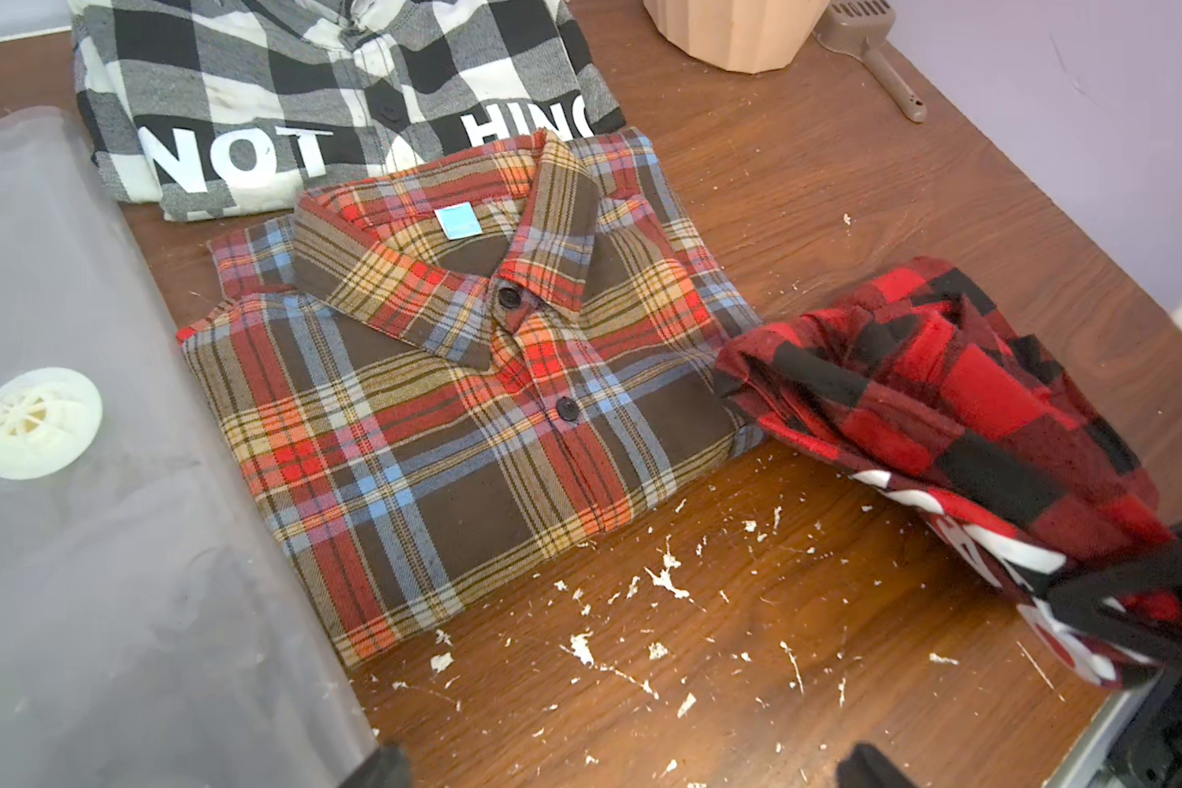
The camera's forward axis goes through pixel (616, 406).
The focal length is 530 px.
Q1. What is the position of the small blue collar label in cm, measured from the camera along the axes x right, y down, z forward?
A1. (-9.0, -11.6, 29.7)

